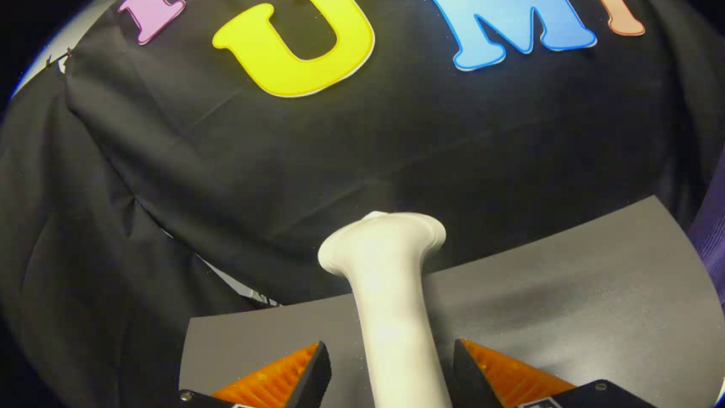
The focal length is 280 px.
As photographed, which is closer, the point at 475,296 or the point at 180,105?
the point at 475,296

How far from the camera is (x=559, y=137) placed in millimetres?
548

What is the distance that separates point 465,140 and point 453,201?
188 mm

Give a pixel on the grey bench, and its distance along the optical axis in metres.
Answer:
(598, 313), 0.118 metres

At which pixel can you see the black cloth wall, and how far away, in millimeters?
(344, 143), 618 millimeters

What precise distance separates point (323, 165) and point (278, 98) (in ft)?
0.688

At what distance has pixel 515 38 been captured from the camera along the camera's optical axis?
419mm

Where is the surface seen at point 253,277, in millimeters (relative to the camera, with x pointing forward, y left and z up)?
(773, 336, -247)

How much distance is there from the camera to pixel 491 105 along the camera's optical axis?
0.536 metres

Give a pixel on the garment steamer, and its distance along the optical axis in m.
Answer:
(394, 355), 0.130 m

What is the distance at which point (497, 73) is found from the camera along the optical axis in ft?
1.584

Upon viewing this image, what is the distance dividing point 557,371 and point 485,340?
59 millimetres

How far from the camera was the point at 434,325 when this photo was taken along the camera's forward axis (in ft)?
0.593

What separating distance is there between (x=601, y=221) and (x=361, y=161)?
53.1cm

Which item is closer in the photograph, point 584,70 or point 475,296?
point 475,296

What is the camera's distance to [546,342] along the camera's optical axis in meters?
0.127

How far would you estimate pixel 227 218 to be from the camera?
678mm

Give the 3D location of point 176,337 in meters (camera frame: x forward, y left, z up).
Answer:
(0.557, 0.533, -0.398)

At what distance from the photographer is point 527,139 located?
22.35 inches
